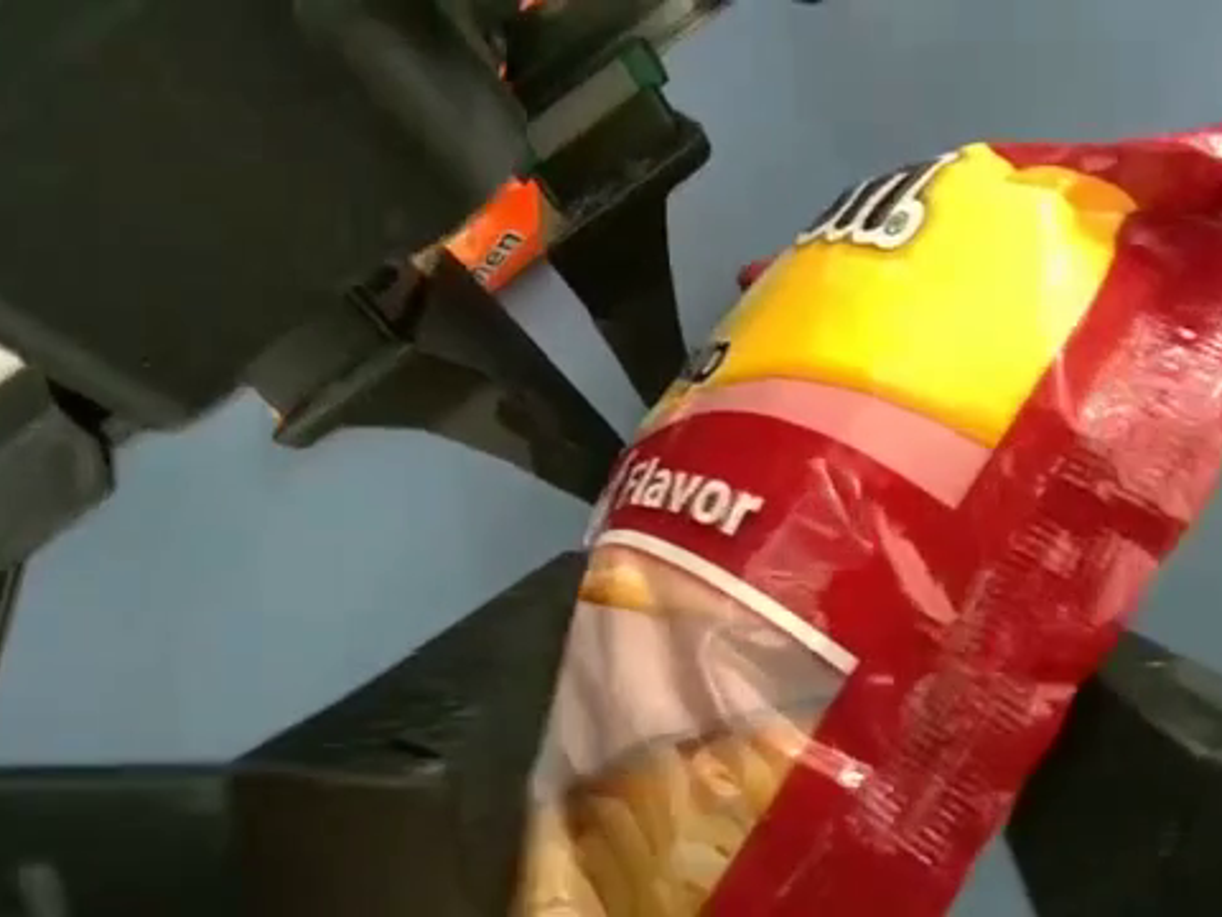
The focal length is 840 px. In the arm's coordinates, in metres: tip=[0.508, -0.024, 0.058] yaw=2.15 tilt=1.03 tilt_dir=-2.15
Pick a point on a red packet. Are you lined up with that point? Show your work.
Red packet: at (915, 538)
Where the gripper would land, going straight down: (791, 596)
Error right in the picture ≈ 0.027 m
Error up in the picture ≈ -0.010 m, ignoring height (the point only appears above the landing spot because of the viewpoint)
Picture right, in the arm's axes = (cos(yaw), sin(yaw)) = (cos(2.15), sin(2.15)) = (-0.547, 0.837)
Picture up, in the arm's axes = (-sin(yaw), cos(yaw)) = (-0.837, -0.547)
Move = error right × picture right + error up × picture up = 0.027 × (-0.547, 0.837) + (-0.010) × (-0.837, -0.547) = (-0.006, 0.028) m
New position = tip + move = (0.508, -0.024) + (-0.006, 0.028) = (0.502, 0.004) m
Length of the move = √((-0.006)² + 0.028²) = 0.029 m
Lined up (within 0.02 m)? 0.029 ≥ 0.02, so no
